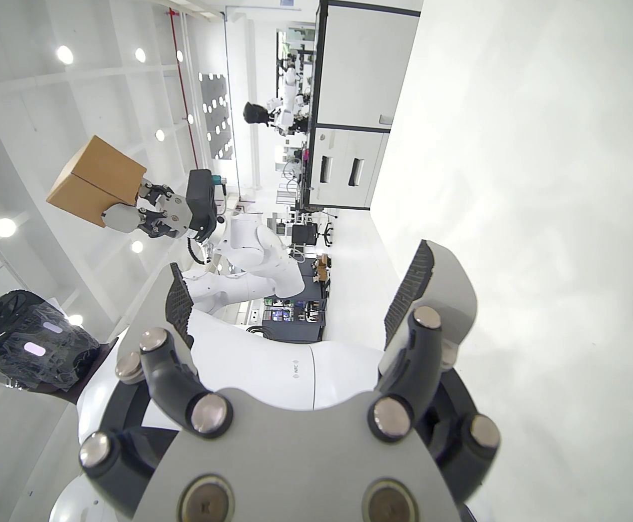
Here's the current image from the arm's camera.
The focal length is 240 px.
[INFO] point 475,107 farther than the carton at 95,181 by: 0.07 meters
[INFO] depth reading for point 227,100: 5.84 meters
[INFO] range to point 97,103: 3.67 meters
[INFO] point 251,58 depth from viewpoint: 5.52 meters
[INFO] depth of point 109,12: 3.37 meters
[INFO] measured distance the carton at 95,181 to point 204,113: 7.04 meters
